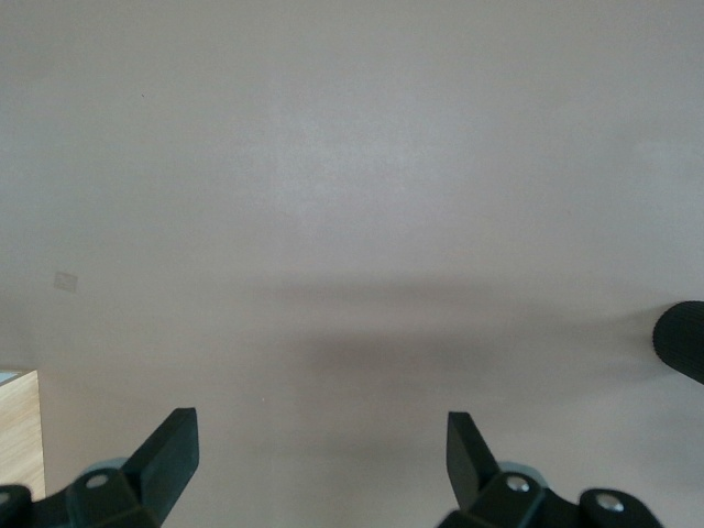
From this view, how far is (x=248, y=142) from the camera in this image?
1.740 feet

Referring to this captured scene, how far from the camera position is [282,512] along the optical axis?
1.950 ft

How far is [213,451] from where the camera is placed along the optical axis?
1.918 ft

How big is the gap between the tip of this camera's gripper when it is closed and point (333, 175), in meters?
0.41

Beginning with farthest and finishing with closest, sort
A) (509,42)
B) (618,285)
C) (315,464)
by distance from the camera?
(315,464) > (618,285) > (509,42)

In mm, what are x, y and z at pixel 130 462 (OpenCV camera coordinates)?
(-62, 54, 116)

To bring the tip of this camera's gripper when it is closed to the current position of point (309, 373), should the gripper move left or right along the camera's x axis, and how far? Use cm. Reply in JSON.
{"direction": "left", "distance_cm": 4.9}

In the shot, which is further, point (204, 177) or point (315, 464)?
point (315, 464)

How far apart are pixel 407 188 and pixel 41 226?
1.565 feet

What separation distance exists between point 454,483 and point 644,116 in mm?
560

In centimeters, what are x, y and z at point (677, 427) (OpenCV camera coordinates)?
(43.4, 21.8, 56.8)

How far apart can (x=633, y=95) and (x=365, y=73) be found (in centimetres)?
32.7

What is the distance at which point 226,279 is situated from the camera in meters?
0.55

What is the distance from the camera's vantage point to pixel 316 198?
1.764 feet

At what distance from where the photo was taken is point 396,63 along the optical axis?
51.5 cm

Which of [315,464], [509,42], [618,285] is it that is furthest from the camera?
[315,464]

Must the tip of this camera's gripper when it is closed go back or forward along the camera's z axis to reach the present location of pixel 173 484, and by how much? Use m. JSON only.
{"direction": "back", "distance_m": 0.033}

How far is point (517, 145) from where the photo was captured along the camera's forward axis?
20.66 inches

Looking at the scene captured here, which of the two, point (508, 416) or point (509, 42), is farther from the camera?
point (508, 416)

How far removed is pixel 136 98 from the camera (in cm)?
52.6

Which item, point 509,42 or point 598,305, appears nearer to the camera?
point 509,42

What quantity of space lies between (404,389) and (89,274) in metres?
0.44

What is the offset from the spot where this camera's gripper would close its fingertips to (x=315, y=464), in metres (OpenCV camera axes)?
(-0.044, 0.215, 0.420)

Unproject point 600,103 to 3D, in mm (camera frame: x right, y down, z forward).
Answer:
(300, -198, 516)

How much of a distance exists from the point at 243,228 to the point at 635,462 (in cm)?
61.4

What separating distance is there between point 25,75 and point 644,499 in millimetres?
984

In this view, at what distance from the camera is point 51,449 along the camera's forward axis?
0.59 meters
